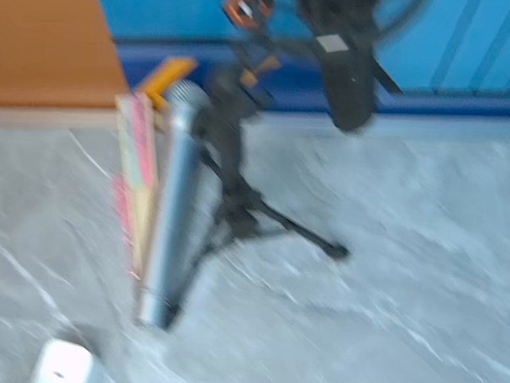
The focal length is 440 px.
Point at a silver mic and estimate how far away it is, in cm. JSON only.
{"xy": [154, 308], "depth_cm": 36.5}
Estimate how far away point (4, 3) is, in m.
0.411
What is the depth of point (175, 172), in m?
0.415
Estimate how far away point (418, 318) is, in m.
0.379
